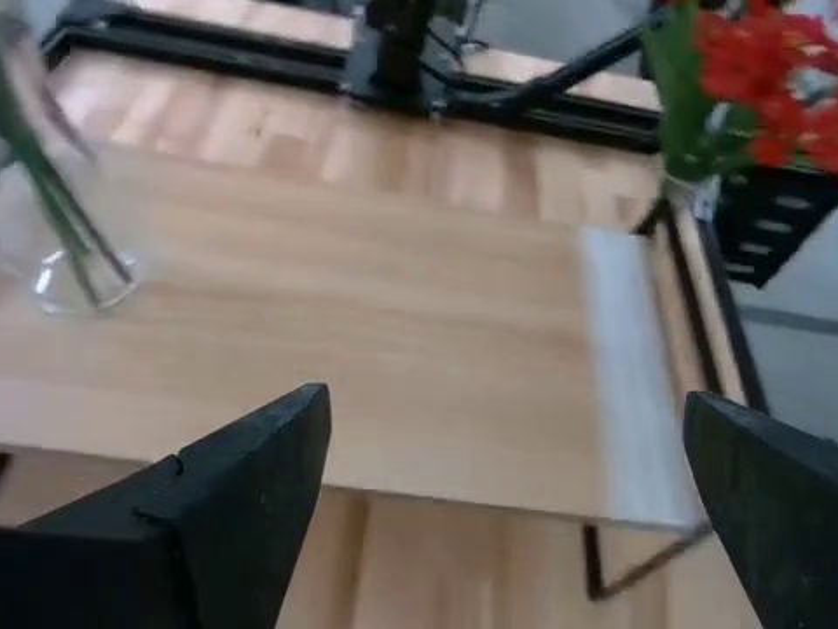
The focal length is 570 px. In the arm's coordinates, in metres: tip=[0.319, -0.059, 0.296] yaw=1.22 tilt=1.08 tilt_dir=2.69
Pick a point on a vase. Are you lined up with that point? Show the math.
Vase: at (51, 212)
Where the gripper would land if it went straight down: (422, 619)
Offset right in the image ≈ -0.178 m
Offset up in the image ≈ 0.141 m
Image right, in the arm's axes = (cos(yaw), sin(yaw)) = (cos(1.22), sin(1.22)) = (0.344, 0.939)
Image up, in the arm's axes = (-sin(yaw), cos(yaw)) = (-0.939, 0.344)
Move = offset right · image right + offset up · image up = -0.178 · (0.344, 0.939) + 0.141 · (-0.939, 0.344) = (-0.194, -0.119) m
Target = tip + move = (0.319, -0.059) + (-0.194, -0.119) = (0.125, -0.178) m
Length of the move = √((-0.194)² + (-0.119)²) = 0.228 m
Lined up (within 0.02 m)? 0.228 ≥ 0.02, so no
